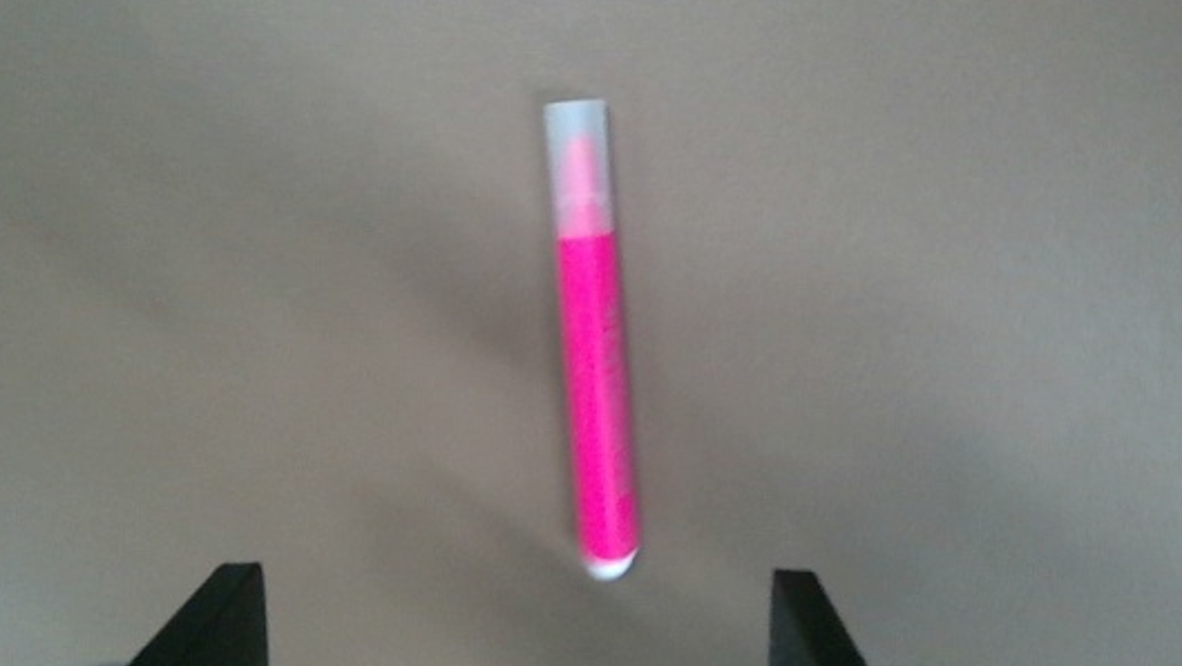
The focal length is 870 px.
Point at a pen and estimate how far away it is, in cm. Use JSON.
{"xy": [597, 363], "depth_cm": 23.3}
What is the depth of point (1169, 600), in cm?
24.2
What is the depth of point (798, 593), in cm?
13.6
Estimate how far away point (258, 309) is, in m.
0.247
